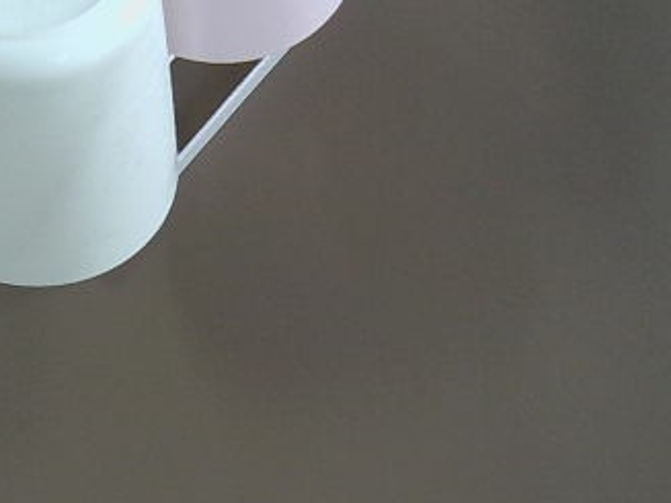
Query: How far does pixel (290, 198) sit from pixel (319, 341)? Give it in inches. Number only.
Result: 2.1
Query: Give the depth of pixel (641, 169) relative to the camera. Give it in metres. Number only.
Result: 0.348
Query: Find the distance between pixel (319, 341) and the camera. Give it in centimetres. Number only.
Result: 34.4
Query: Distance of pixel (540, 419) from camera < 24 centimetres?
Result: no
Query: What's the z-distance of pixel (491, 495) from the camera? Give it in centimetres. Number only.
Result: 33.9
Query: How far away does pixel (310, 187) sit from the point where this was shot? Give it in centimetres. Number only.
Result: 34.8
